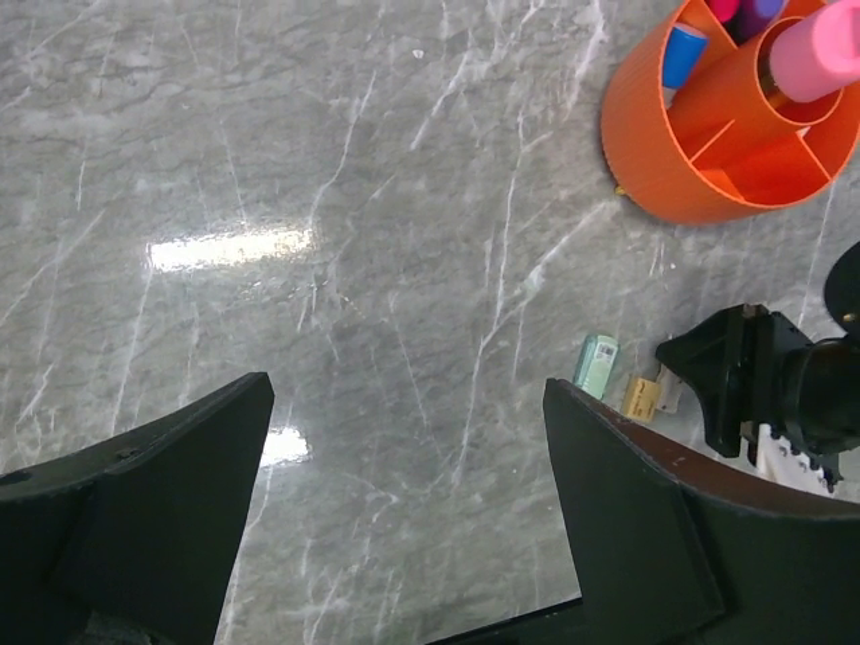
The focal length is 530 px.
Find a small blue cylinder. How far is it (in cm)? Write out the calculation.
Position in the image: (687, 53)
Edges: (664, 51), (695, 66)
Size in the image = √((695 - 664)² + (66 - 51)²) = 34 px
Actual size ≈ 2.2 cm
Distance from the camera = focal length × actual size / size in the image = 530 × 2.2 / 34 = 34.3 cm
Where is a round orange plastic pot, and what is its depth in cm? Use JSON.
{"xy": [659, 148], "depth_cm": 32.9}
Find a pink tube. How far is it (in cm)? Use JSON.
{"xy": [823, 50], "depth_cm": 26.8}
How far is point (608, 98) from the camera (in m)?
0.37
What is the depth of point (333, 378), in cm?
36.8
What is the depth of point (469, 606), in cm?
40.3
